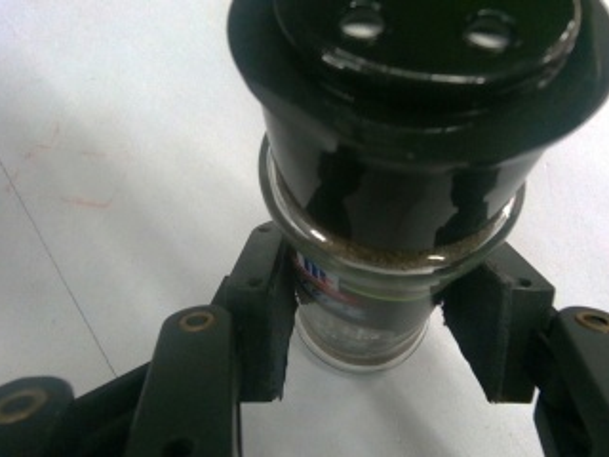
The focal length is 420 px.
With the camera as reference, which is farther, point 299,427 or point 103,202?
point 103,202

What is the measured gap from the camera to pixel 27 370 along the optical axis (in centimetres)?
13.0

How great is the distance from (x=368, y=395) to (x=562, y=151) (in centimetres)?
12.4

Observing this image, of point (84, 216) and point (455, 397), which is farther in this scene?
point (84, 216)

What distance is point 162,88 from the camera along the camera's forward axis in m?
0.19

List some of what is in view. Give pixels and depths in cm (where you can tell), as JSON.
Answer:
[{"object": "glass spice jar", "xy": [360, 330]}, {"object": "black shaker cap", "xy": [423, 105], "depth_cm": 3.9}]

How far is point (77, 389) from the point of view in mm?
126

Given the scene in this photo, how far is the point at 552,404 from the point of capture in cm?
6.3

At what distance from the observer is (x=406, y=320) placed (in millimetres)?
73

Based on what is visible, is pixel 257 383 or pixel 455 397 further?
pixel 455 397

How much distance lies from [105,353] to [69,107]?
0.11 metres

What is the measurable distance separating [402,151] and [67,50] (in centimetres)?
21.8

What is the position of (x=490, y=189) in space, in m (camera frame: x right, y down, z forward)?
(0.020, -0.004, 0.043)

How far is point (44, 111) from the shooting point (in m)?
0.18

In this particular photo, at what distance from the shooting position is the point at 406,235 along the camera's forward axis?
50mm

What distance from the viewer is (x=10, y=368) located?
0.429 feet

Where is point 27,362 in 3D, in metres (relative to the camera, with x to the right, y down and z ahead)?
(-0.084, 0.041, 0.131)
